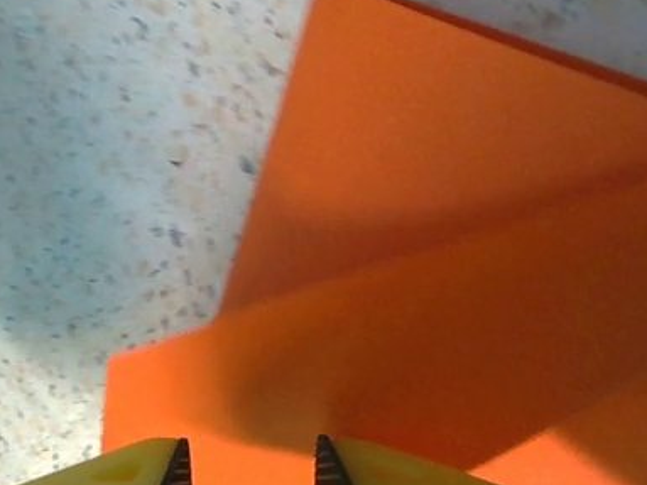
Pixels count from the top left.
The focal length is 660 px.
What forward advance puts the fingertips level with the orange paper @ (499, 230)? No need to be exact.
17 mm
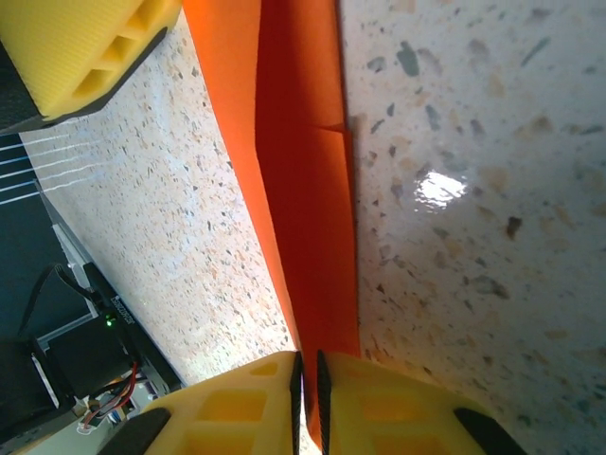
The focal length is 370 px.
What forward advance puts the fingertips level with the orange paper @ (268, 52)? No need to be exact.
9 mm
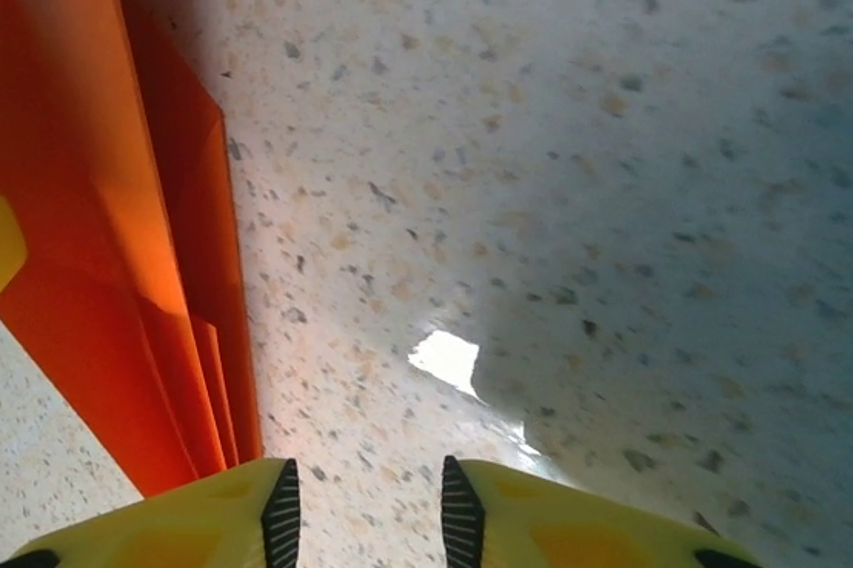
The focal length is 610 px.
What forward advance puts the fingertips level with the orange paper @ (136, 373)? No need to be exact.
64 mm
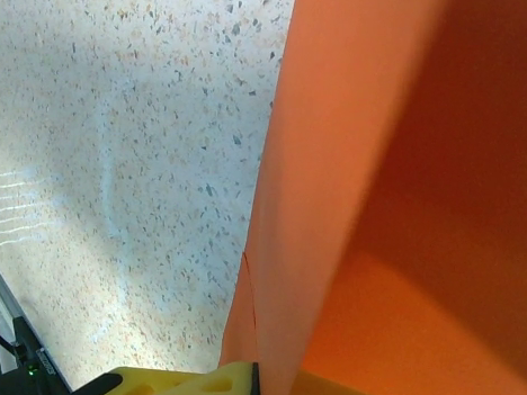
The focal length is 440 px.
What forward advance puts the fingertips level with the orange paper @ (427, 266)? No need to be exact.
8 mm
